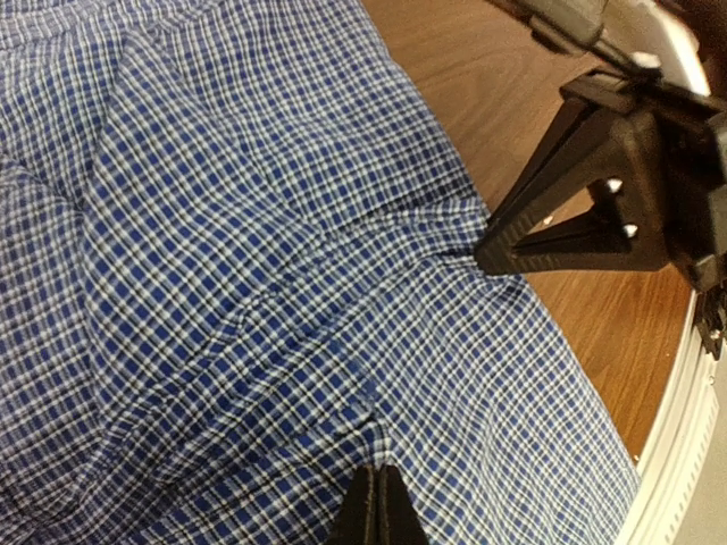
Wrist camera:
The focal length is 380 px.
**how far is pixel (301, 201) from pixel (163, 98) in real life
Options: 129 mm | 243 mm | 37 mm | 69 mm**
69 mm

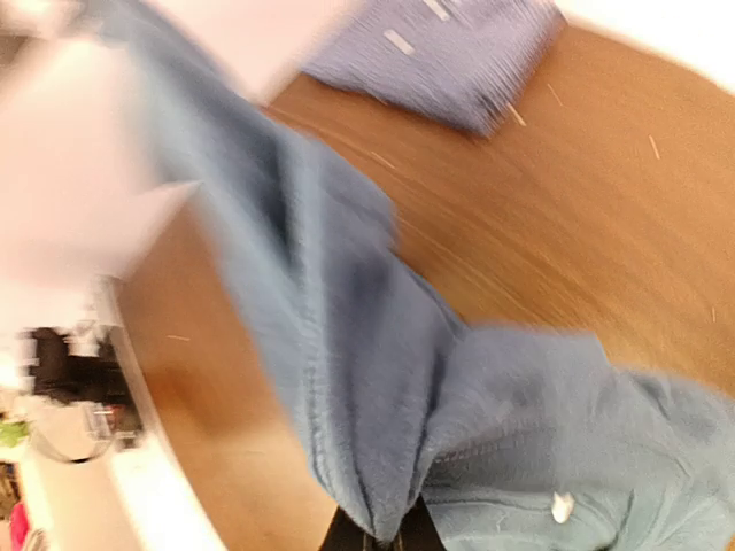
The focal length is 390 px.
**how far is pixel (98, 335) from pixel (453, 472) in real life
Options: 2141 mm | 1132 mm | 599 mm | 317 mm**
599 mm

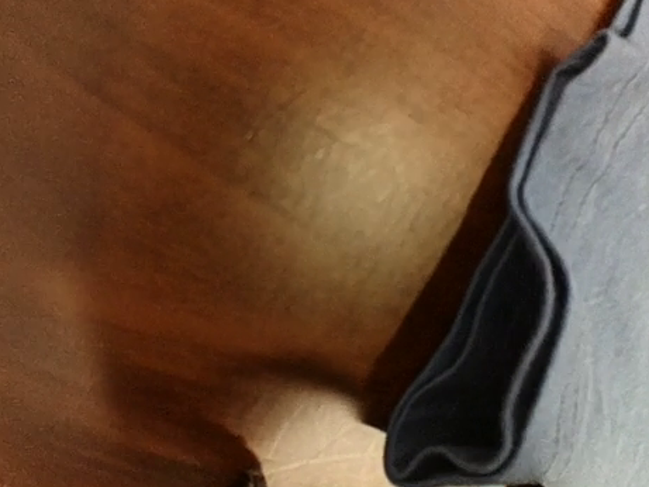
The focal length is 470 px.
**how far is pixel (358, 265) from pixel (104, 221) in real life
Options: 86 mm | 47 mm**
47 mm

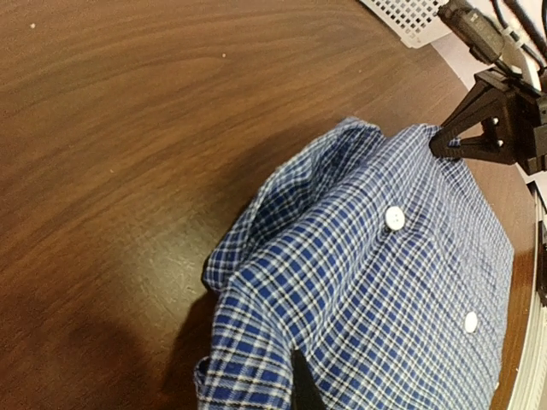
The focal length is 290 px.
**how far is pixel (501, 294) from pixel (481, 273) in real life
Options: 19 mm | 41 mm | 88 mm | 9 mm**
41 mm

